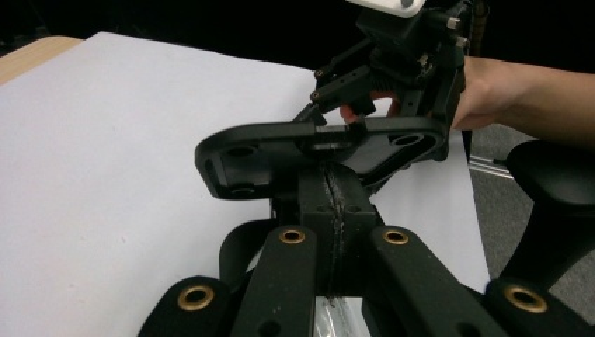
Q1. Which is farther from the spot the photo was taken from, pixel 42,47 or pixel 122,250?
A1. pixel 42,47

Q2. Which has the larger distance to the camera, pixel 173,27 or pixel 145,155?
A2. pixel 173,27

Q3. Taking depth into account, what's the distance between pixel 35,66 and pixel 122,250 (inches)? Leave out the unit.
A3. 13.9

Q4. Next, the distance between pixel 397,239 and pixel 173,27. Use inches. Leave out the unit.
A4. 66.6

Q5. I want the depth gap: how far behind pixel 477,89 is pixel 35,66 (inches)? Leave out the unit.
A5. 7.9

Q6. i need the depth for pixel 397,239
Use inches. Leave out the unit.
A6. 2.8

